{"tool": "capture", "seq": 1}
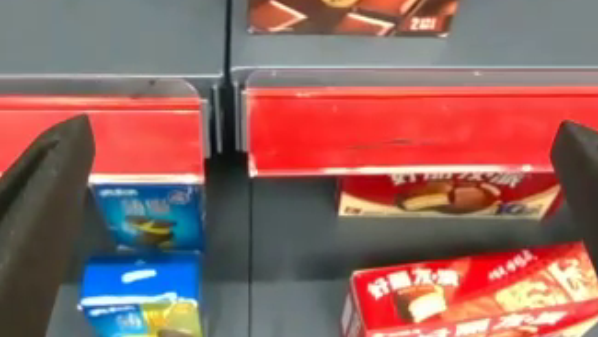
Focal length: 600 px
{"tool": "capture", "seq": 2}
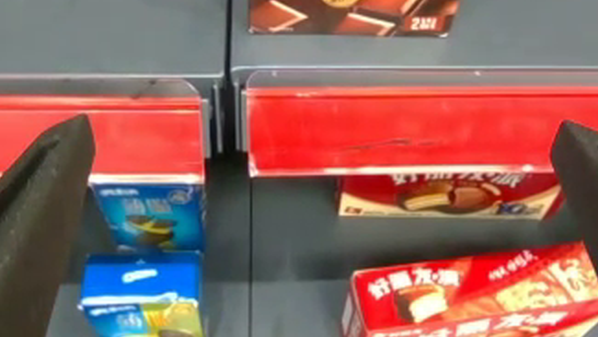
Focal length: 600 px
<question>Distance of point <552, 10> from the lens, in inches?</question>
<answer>11.5 inches</answer>
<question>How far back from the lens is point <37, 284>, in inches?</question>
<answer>3.7 inches</answer>
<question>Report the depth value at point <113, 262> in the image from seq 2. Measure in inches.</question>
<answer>19.7 inches</answer>
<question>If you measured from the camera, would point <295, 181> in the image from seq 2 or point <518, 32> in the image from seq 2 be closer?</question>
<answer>point <518, 32> in the image from seq 2</answer>
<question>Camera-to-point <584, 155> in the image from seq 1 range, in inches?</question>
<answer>4.5 inches</answer>
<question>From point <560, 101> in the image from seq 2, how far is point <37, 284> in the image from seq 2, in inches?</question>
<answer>9.4 inches</answer>
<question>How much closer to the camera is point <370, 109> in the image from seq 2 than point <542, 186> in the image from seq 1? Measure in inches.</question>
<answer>14.5 inches</answer>
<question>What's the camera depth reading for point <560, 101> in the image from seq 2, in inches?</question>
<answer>10.6 inches</answer>
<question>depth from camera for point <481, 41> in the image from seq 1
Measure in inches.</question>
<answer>11.0 inches</answer>
